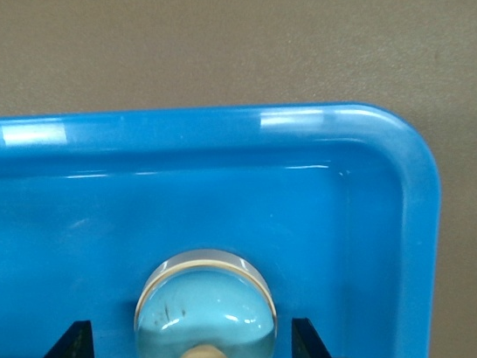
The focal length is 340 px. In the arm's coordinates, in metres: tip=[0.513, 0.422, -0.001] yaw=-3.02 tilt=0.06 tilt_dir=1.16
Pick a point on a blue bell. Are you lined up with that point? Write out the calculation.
Blue bell: at (203, 333)
Going straight down, the gripper lands at: (192, 325)
Error right in the picture ≈ 0.008 m
Error up in the picture ≈ 0.017 m, ignoring height (the point only appears below the landing spot because of the viewpoint)
Picture right, in the arm's axes = (cos(yaw), sin(yaw)) = (cos(-3.02), sin(-3.02)) = (-0.993, -0.121)
Picture up, in the arm's axes = (-sin(yaw), cos(yaw)) = (0.121, -0.993)
Move = error right × picture right + error up × picture up = 0.008 × (-0.993, -0.121) + 0.017 × (0.121, -0.993) = (-0.006, -0.018) m
Goal = tip + move = (0.513, 0.422) + (-0.006, -0.018) = (0.507, 0.404) m
Length of the move = √((-0.006)² + (-0.018)²) = 0.019 m
Lined up (within 0.02 m)? 0.019 < 0.02, so yes
